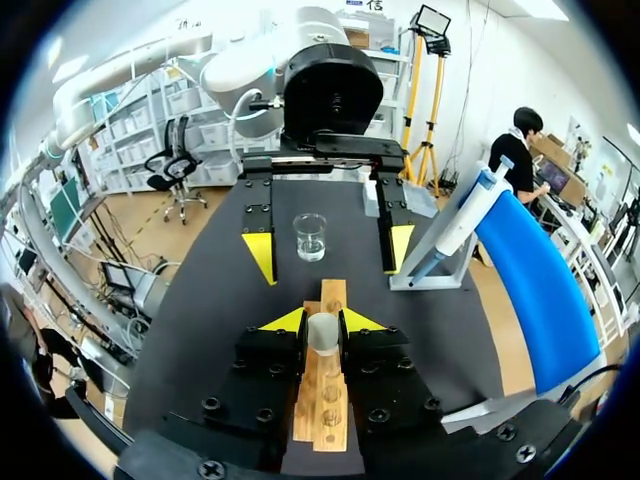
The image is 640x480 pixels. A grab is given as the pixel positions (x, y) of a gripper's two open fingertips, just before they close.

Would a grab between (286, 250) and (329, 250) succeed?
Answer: No

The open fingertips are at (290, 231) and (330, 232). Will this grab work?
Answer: Yes

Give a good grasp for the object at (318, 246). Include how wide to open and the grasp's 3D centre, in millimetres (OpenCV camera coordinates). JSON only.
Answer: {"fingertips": [[290, 236], [330, 234]], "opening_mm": 82, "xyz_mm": [-28, 5, 429]}

